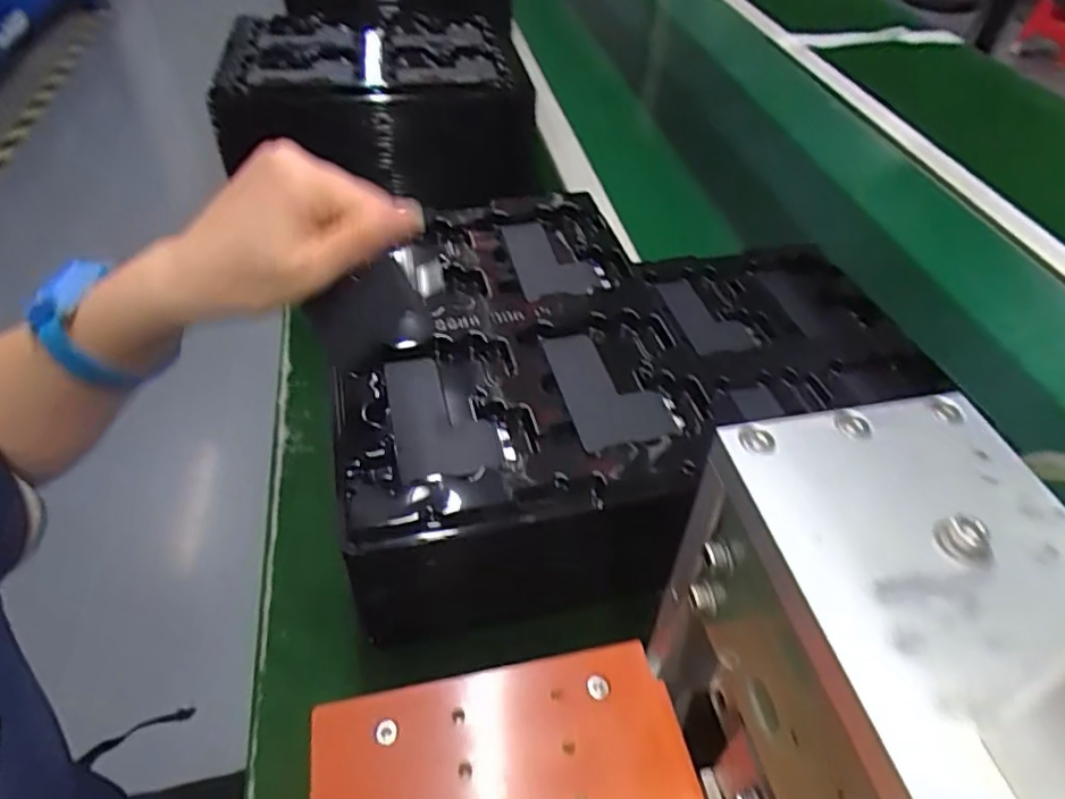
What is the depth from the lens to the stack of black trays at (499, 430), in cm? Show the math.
Opposite edges: (513, 200), (513, 617)
Real size across the view ≈ 28.1 cm
Size in pixels = 617 − 200 = 417 px
Focal length ≈ 690 px
Depth = focal length × real size ÷ size in pixels = 690 × 28.1 ÷ 417 = 46.5 cm
